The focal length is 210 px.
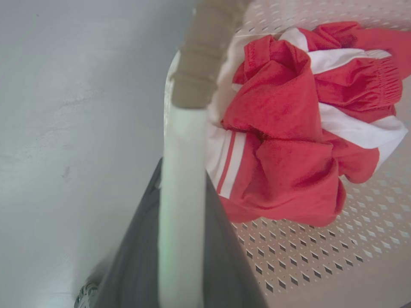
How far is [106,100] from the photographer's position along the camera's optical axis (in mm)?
250

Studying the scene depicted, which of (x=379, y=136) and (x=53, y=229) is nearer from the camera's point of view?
(x=379, y=136)

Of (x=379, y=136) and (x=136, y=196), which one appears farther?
(x=136, y=196)

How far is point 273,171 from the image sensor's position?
6.74 inches

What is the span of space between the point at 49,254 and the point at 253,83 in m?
0.402

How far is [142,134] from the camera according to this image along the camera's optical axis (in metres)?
0.285

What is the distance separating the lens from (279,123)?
0.173 metres

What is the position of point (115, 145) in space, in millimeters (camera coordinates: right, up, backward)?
(-124, 12, -279)

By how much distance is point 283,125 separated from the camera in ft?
0.567

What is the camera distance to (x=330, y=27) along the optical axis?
0.677 ft

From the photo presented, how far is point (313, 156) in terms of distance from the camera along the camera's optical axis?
0.171m

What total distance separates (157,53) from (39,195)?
0.836ft

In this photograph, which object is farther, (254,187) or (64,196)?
(64,196)

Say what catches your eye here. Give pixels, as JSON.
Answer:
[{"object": "white handle", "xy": [180, 171]}]

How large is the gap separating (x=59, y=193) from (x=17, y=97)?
0.140 meters

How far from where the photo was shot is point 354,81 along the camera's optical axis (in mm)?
202

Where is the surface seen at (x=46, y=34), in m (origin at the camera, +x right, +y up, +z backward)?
(-0.170, 0.129, -0.202)

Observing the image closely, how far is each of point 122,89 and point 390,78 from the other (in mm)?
276
